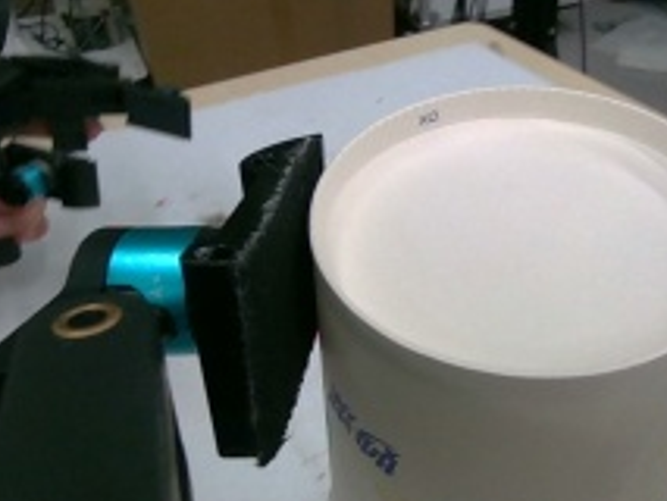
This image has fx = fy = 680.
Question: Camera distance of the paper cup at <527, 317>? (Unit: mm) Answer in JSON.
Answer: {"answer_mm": 75}

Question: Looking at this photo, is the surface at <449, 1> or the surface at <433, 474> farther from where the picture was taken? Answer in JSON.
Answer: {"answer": "surface at <449, 1>"}

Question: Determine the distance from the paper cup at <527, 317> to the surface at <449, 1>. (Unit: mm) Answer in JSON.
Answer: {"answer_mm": 2096}

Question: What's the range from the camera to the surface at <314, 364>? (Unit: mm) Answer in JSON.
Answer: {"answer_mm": 368}

